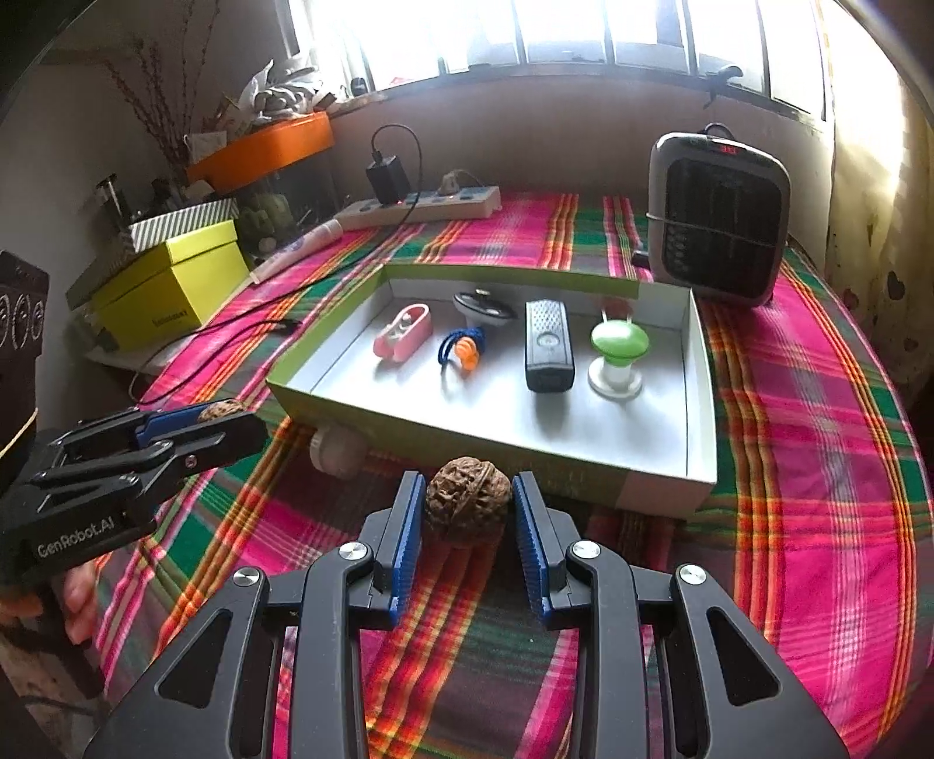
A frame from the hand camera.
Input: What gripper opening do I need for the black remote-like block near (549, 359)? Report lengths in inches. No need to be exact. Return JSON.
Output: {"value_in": 1}
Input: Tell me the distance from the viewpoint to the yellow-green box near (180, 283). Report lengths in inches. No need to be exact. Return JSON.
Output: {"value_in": 13}
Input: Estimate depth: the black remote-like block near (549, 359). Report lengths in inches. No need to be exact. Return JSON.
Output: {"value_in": 7}
